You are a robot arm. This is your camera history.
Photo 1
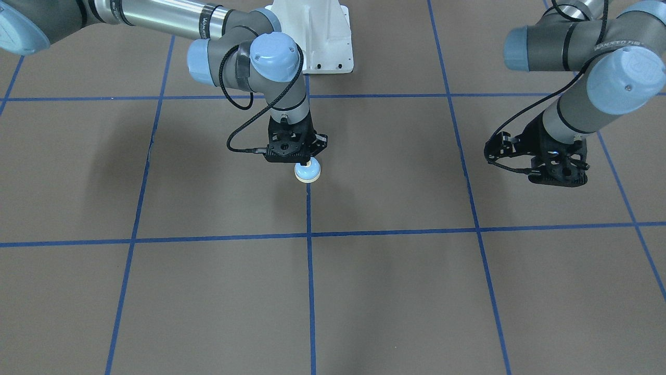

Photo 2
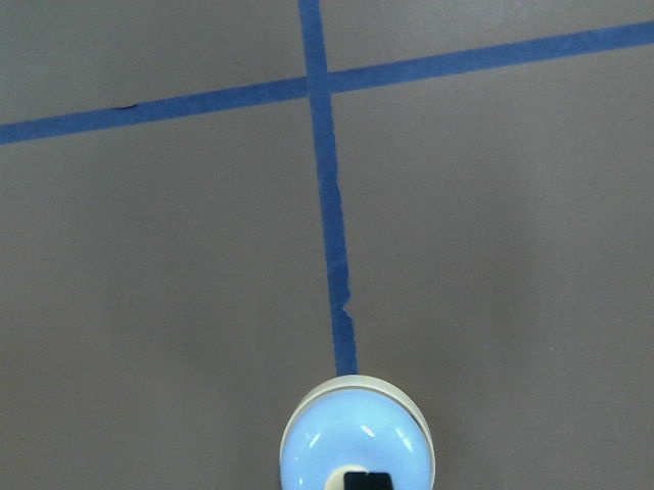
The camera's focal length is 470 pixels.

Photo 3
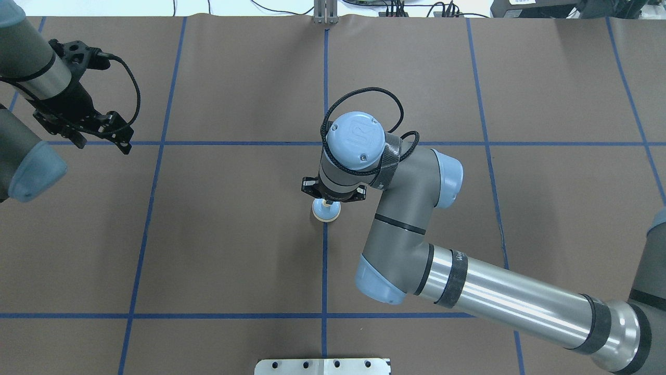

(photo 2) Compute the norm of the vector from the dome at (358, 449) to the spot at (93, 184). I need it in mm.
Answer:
175
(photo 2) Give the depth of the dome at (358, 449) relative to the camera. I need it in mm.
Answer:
174
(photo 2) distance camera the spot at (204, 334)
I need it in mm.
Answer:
224
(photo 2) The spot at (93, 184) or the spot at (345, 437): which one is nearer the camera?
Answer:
spot at (345, 437)
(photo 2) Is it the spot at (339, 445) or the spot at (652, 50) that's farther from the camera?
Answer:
spot at (652, 50)
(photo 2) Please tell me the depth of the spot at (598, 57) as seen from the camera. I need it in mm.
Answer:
207
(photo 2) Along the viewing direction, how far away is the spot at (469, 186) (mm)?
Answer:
212
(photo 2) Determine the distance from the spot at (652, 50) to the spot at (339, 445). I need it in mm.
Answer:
212
